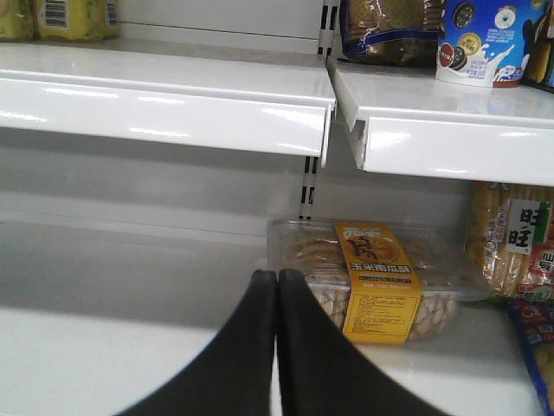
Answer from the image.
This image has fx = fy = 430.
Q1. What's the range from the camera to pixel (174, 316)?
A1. 20.4 in

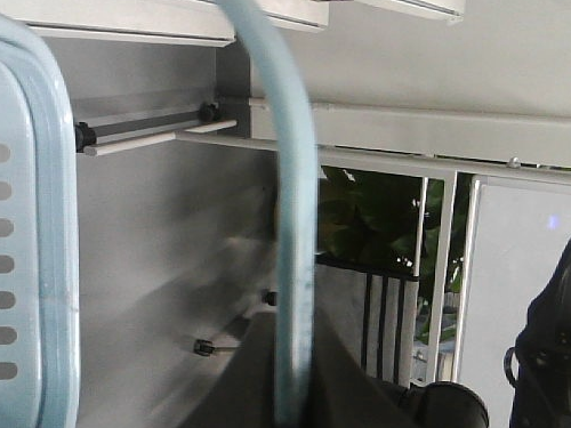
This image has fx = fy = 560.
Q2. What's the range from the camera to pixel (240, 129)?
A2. 63.5 in

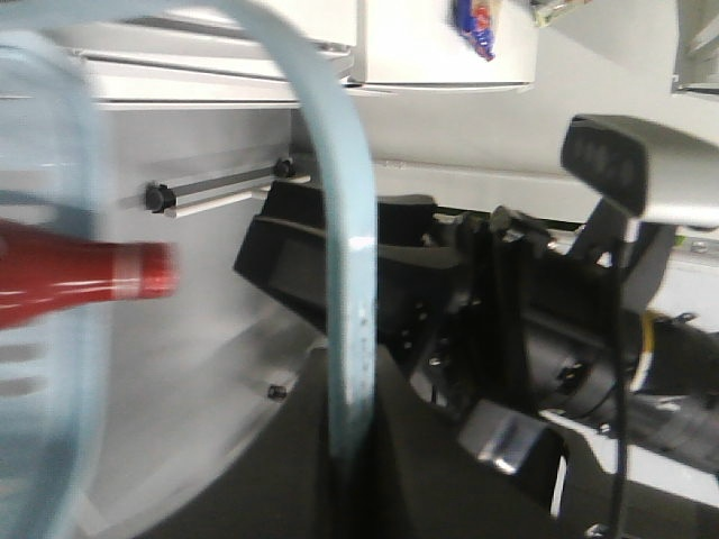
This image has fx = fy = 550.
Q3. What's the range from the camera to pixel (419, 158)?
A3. 58.8 in

